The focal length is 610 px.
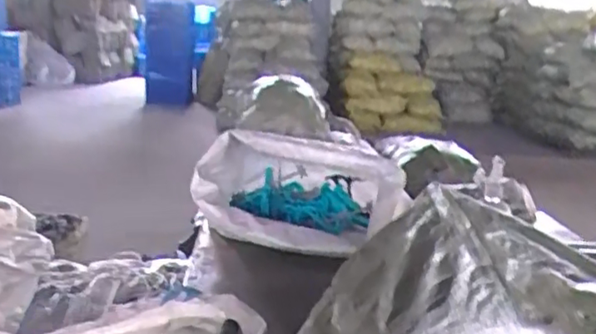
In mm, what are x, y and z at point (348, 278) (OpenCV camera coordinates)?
(72, 160, 868)

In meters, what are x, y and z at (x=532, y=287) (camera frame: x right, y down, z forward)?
(0.246, 0.126, 0.639)

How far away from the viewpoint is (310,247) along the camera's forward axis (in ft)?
3.613

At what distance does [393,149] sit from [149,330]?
83.21 inches

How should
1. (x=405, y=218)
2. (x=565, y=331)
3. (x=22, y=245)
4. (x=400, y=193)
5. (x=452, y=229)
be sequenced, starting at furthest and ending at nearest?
(x=22, y=245) → (x=400, y=193) → (x=405, y=218) → (x=452, y=229) → (x=565, y=331)

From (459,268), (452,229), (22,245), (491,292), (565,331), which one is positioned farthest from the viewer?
(22,245)

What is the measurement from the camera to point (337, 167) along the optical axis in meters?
1.222

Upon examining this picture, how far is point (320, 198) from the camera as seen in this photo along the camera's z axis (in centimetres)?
125.0

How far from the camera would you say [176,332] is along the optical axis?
32.13 inches

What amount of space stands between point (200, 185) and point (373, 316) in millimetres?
503

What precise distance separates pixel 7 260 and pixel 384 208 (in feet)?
2.507

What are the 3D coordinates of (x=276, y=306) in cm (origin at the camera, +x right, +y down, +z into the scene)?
(-3.2, 21.0, 90.9)

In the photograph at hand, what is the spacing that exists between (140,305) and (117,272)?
716 mm

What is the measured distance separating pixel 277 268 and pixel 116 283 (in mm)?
409

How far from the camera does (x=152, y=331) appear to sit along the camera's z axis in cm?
80.8

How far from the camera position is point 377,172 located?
1.136 m

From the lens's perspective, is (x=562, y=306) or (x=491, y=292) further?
(x=491, y=292)

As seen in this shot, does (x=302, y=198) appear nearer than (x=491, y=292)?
No

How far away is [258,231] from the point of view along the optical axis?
1105 mm

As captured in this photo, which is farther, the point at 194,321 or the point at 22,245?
the point at 22,245

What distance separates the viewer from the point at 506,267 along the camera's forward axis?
695mm

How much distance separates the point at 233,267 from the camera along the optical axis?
3.665 feet

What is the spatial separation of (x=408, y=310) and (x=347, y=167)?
0.536 meters
